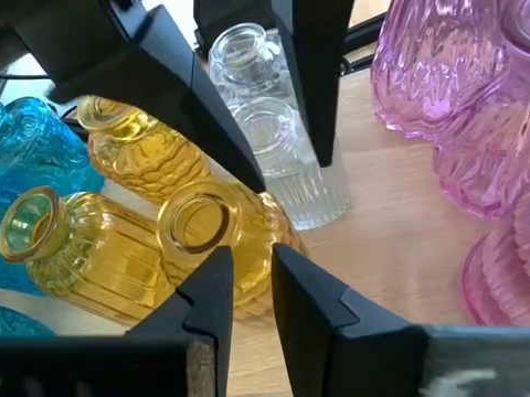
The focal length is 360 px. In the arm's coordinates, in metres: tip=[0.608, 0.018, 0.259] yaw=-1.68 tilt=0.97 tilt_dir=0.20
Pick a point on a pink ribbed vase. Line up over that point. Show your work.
Pink ribbed vase: at (512, 274)
Going straight down, the gripper lands at: (317, 327)
Gap right in the image: about 0.076 m
Gap up in the image: about -0.003 m
Image right, in the arm's axes = (cos(yaw), sin(yaw)) = (cos(-1.68), sin(-1.68)) = (-0.109, -0.994)
Image up, in the arm's axes = (-sin(yaw), cos(yaw)) = (0.994, -0.109)
Move = gap right * image right + gap up * image up = 0.076 * (-0.109, -0.994) + (-0.003) * (0.994, -0.109) = (-0.011, -0.075) m
New position = tip + move = (0.608, 0.018) + (-0.011, -0.075) = (0.597, -0.057) m
Length of the move = sqrt((-0.011)^2 + (-0.075)^2) = 0.076 m
Lined up before moving (within 0.02 m)? 0.076 >= 0.02, so no
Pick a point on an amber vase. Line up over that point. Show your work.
Amber vase: at (213, 215)
Going straight down, the gripper lands at: (317, 327)
Gap right in the image: about -0.020 m
Gap up in the image: about 0.028 m
Image right, in the arm's axes = (cos(yaw), sin(yaw)) = (cos(-1.68), sin(-1.68)) = (-0.109, -0.994)
Image up, in the arm's axes = (-sin(yaw), cos(yaw)) = (0.994, -0.109)
Move = gap right * image right + gap up * image up = -0.020 * (-0.109, -0.994) + 0.028 * (0.994, -0.109) = (0.030, 0.017) m
New position = tip + move = (0.608, 0.018) + (0.030, 0.017) = (0.638, 0.035) m
Length of the move = sqrt(0.030^2 + 0.017^2) = 0.034 m
Lined up before moving (within 0.02 m)? 0.034 >= 0.02, so no
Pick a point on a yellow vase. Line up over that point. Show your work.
Yellow vase: at (81, 238)
Going straight down, the gripper lands at: (317, 327)
Gap right in the image: about -0.086 m
Gap up in the image: about 0.028 m
Image right, in the arm's axes = (cos(yaw), sin(yaw)) = (cos(-1.68), sin(-1.68)) = (-0.109, -0.994)
Image up, in the arm's axes = (-sin(yaw), cos(yaw)) = (0.994, -0.109)
Move = gap right * image right + gap up * image up = -0.086 * (-0.109, -0.994) + 0.028 * (0.994, -0.109) = (0.037, 0.082) m
New position = tip + move = (0.608, 0.018) + (0.037, 0.082) = (0.645, 0.100) m
Length of the move = sqrt(0.037^2 + 0.082^2) = 0.090 m
Lined up before moving (within 0.02 m)? 0.090 >= 0.02, so no
